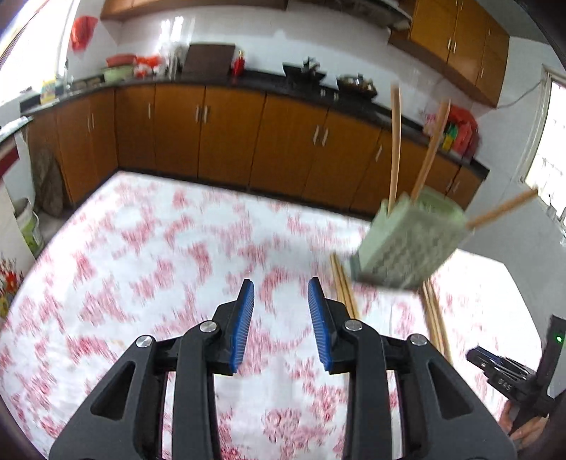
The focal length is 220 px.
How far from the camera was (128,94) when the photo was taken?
997 mm

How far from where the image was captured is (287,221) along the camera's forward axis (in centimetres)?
34.9

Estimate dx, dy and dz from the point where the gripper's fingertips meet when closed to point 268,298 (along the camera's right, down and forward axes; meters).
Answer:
(-0.015, 0.043, 0.109)

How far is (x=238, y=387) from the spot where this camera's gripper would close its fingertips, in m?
0.12

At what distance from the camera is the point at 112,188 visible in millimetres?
308

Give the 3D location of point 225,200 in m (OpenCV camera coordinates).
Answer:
(-0.094, -0.049, 0.348)

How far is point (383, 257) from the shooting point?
0.25 metres

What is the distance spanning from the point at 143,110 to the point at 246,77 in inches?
31.62

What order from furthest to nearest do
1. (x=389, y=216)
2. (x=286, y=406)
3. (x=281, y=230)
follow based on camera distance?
(x=281, y=230) > (x=389, y=216) > (x=286, y=406)

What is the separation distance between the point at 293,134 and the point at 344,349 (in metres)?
1.33

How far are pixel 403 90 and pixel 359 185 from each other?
104.6 centimetres

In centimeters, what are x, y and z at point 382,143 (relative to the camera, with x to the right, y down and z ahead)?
(65.0, -56.0, 123.1)

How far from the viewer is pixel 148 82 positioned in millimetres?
969

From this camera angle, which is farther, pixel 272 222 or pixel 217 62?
pixel 217 62

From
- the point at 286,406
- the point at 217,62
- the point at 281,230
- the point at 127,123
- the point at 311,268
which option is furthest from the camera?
the point at 217,62

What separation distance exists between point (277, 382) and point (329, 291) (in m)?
0.13

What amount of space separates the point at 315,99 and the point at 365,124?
1.138 ft

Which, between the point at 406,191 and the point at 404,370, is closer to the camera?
the point at 404,370

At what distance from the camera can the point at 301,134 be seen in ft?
4.07

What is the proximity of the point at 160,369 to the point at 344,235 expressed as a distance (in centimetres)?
33.6

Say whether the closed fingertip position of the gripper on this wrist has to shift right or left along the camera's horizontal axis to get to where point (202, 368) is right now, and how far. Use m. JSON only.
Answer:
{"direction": "left", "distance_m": 0.025}

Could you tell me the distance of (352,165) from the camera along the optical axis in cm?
134.9

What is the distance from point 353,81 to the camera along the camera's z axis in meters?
1.16

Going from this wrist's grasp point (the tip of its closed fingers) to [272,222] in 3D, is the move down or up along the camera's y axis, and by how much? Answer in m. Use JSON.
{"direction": "up", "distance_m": 0.046}

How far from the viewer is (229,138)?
126.3cm

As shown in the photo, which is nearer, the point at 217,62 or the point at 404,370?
the point at 404,370

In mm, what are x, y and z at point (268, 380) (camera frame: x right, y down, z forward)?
(-13, 139, 167)
